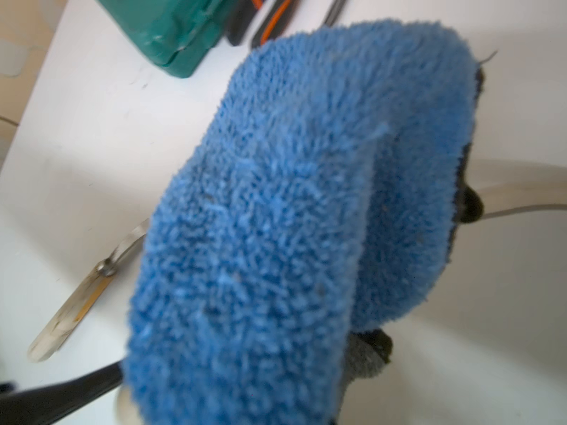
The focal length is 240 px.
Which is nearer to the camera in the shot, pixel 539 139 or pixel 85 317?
pixel 539 139

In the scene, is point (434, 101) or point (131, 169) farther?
point (131, 169)

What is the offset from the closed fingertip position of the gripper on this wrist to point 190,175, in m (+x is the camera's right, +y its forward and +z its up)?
(-0.018, -0.037, 0.058)

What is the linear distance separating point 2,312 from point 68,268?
15.6 centimetres

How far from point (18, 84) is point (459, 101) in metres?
0.738

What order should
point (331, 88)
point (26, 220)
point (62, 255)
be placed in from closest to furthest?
1. point (331, 88)
2. point (62, 255)
3. point (26, 220)

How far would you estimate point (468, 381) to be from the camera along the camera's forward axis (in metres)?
0.138

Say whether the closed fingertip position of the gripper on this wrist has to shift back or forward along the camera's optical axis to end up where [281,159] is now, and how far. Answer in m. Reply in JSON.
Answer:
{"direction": "back", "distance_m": 0.043}

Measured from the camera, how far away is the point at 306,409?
44mm

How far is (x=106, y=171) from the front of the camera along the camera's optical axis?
287mm

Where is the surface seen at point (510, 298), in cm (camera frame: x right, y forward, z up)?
(12.2, 13.8, -4.4)

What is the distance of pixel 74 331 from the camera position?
26.0cm

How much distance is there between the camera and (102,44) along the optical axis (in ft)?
1.134

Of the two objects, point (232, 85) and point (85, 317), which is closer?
point (232, 85)

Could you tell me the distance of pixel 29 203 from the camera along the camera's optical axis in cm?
34.6

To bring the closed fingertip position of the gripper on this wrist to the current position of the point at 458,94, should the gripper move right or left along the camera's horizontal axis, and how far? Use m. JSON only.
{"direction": "right", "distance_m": 0.052}

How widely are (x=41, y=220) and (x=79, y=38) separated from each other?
291mm

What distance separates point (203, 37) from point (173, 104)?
0.237ft

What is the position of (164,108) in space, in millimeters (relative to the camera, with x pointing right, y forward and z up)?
(-138, 266, 112)

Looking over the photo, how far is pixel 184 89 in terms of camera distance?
0.259 m

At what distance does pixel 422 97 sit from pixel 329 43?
0.088 ft

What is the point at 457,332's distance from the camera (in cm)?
14.3

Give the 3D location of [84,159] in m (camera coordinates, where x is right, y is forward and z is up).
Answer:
(-0.274, 0.310, 0.068)

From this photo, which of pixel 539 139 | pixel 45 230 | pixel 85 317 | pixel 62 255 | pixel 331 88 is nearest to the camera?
pixel 331 88

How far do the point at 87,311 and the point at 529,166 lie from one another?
15.44 inches

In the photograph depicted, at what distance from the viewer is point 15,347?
11.66 inches

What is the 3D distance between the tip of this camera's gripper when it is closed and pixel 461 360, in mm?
116
